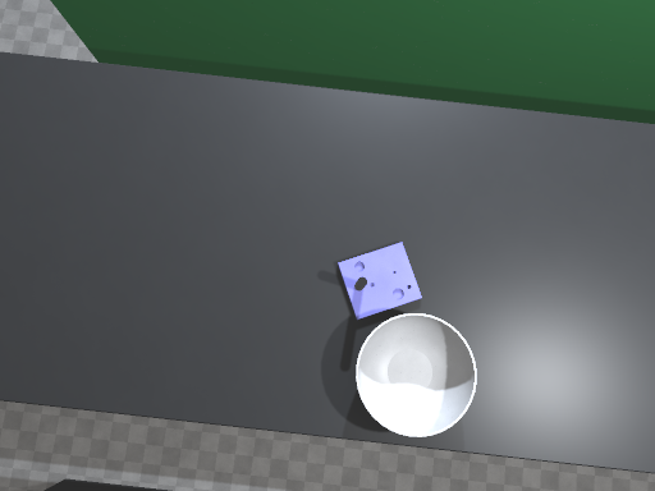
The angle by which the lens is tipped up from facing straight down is 10 deg.
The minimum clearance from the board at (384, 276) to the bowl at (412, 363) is 30 mm.
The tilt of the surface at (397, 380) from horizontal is 0 deg.
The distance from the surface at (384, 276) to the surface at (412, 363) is 130 mm.
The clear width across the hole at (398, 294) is 17 mm.
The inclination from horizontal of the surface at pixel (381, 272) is 0 deg.
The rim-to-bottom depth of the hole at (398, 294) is 4 mm.
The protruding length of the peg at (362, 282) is 57 mm.
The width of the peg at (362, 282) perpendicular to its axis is 14 mm.
